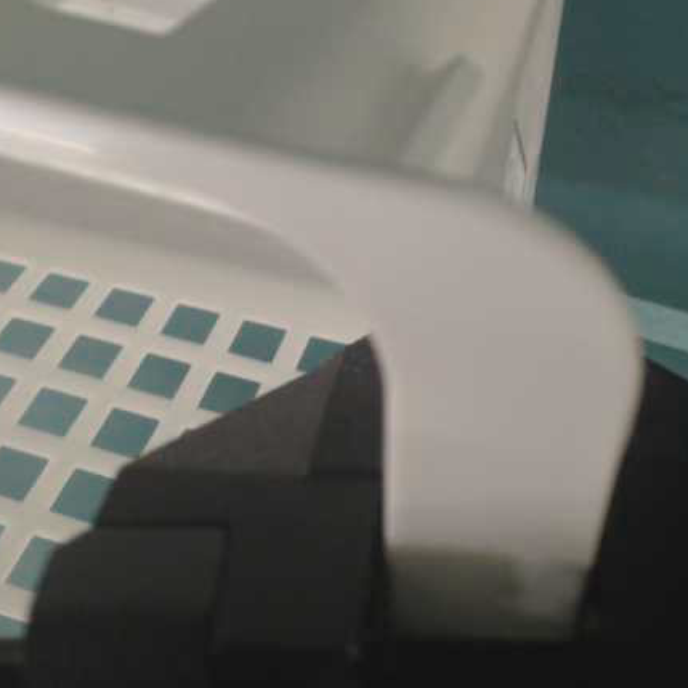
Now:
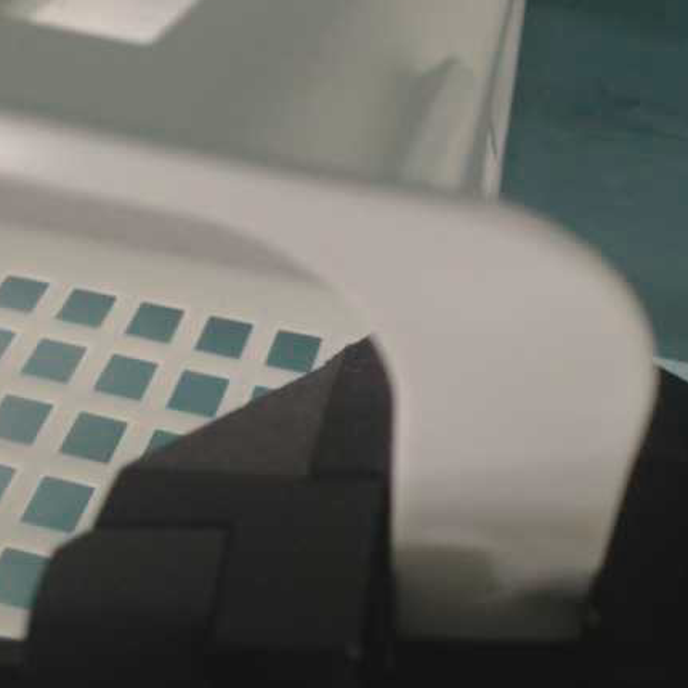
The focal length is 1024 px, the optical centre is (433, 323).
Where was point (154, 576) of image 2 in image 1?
on the gripper
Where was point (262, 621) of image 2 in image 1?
on the gripper
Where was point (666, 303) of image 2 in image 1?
[683, 278]
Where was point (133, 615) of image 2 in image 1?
on the gripper
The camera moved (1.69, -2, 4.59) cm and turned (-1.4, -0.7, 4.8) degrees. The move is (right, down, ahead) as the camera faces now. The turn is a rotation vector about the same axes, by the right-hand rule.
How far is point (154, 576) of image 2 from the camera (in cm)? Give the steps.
In image 1: it moves with the camera, so can't triangulate
Depth by eye ≈ 8.2 cm
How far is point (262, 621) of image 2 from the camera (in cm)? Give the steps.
In image 1: it moves with the camera, so can't triangulate
Depth by eye ≈ 7.9 cm
